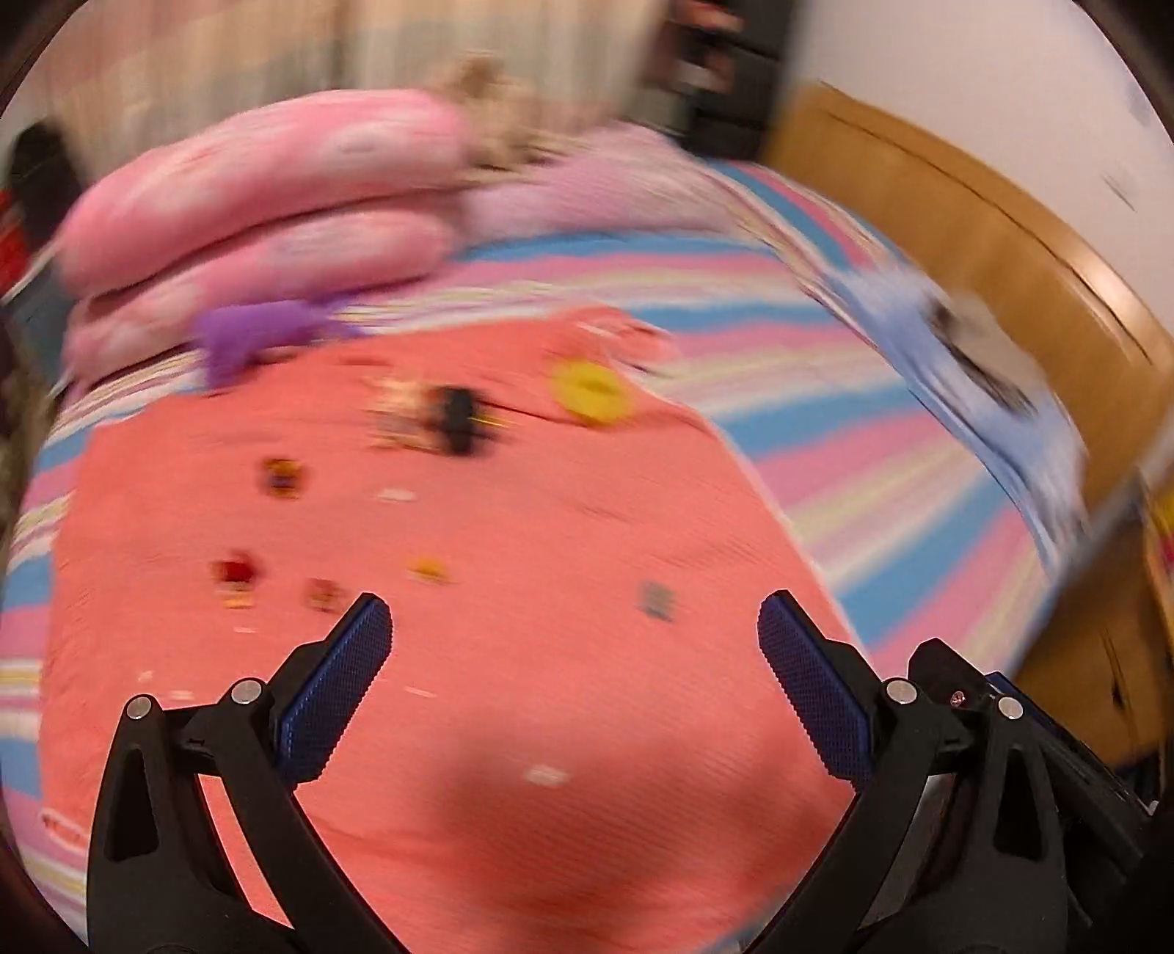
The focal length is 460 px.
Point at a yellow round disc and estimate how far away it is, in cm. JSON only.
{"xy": [588, 389], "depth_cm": 46.4}
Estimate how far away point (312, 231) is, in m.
0.48
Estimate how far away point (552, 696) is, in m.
0.29
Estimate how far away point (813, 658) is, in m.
0.08
